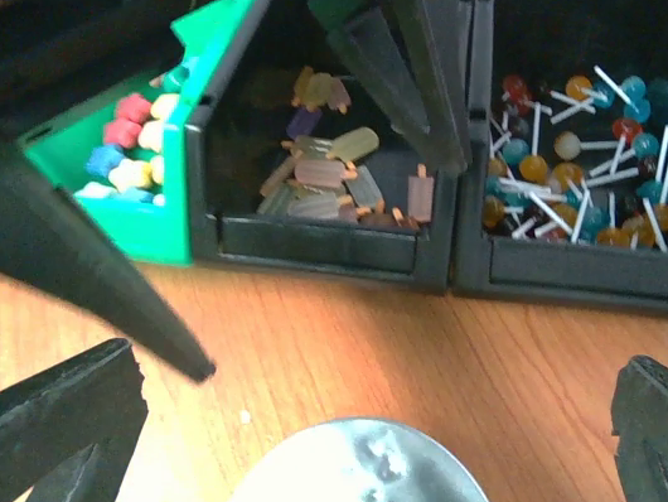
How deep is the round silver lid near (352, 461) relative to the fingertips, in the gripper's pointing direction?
2.5 centimeters.
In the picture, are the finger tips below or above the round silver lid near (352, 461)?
Above.
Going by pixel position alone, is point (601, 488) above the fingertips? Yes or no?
No.
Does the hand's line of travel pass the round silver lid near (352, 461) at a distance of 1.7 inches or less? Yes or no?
No.
